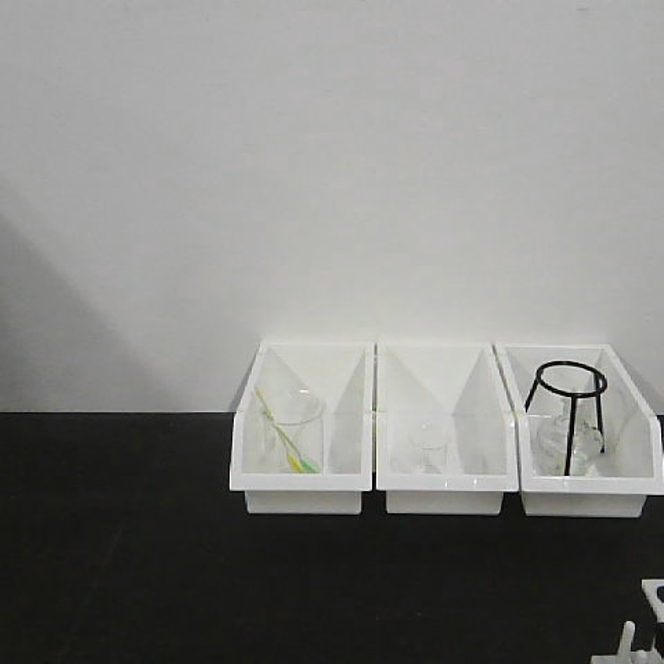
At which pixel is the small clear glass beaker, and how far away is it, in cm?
(426, 450), 86.7 cm
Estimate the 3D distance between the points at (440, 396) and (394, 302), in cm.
14.8
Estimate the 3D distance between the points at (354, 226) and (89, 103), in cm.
34.4
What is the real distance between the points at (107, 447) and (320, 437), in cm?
29.0
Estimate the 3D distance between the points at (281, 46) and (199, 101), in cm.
11.7
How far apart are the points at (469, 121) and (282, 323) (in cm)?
35.1
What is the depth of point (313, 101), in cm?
79.4
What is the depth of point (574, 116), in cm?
80.2
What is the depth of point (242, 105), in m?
0.796
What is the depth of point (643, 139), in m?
0.813
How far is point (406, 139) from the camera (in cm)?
81.0
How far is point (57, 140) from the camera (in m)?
0.817
